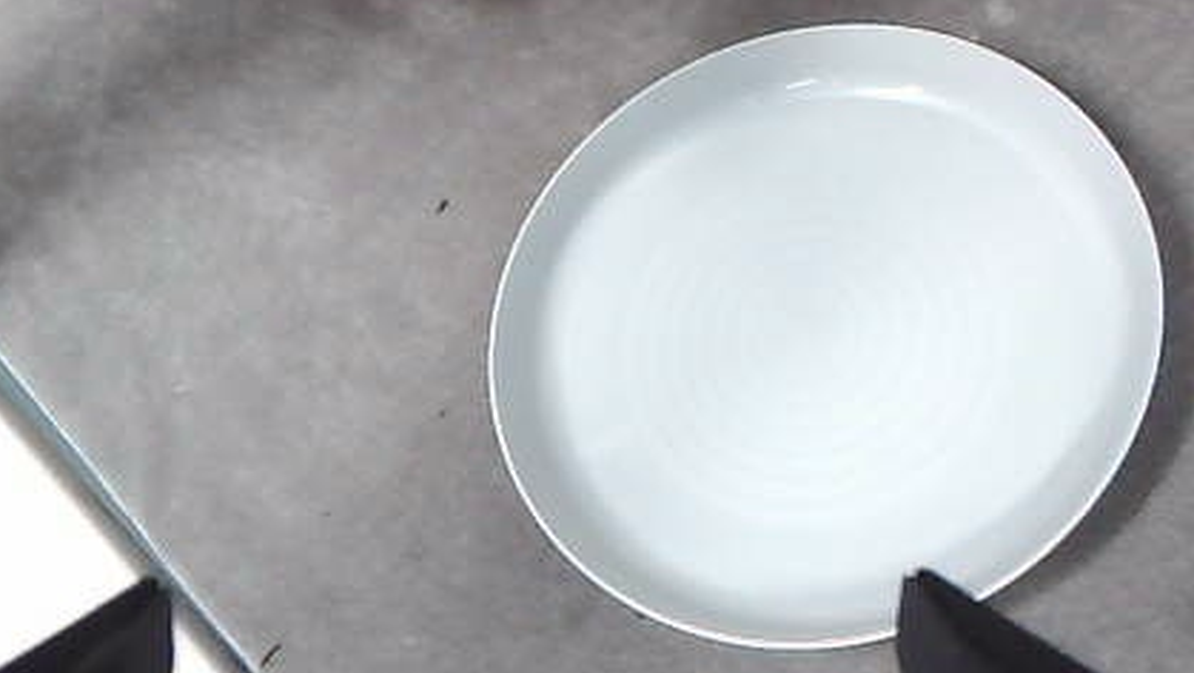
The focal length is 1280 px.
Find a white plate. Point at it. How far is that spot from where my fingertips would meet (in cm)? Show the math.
Where the fingertips would meet: at (545, 616), depth ≈ 12.3 cm
White plate: at (827, 337), depth ≈ 36.5 cm
Ahead = object depth − fingertip depth = 36.5 − 12.3 = 24.2 cm
Right of the fingertips ≈ 8.2 cm
Down from the fingertips ≈ -2.1 cm
Distance = √(ahead² + right² + down²) = √(24.2² + 8.2² + (-2.1)²) = 25.6 cm
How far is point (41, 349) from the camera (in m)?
0.496
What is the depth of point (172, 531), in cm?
43.5
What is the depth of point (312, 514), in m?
0.415
